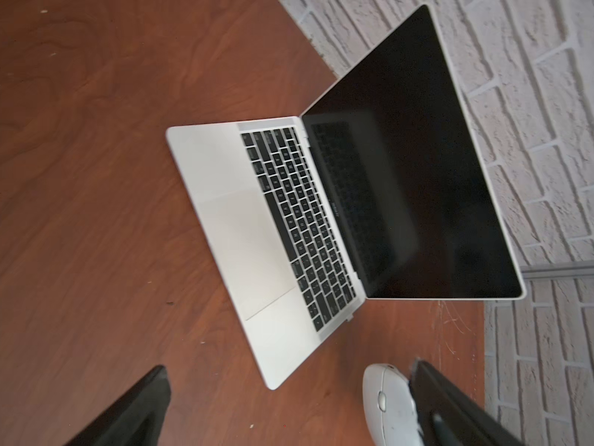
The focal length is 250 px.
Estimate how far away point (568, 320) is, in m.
0.64
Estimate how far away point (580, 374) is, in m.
0.58
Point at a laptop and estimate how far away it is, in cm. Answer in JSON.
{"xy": [342, 199], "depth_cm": 40.6}
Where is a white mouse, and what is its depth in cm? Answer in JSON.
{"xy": [389, 404], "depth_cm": 23.2}
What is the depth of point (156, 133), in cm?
27.0
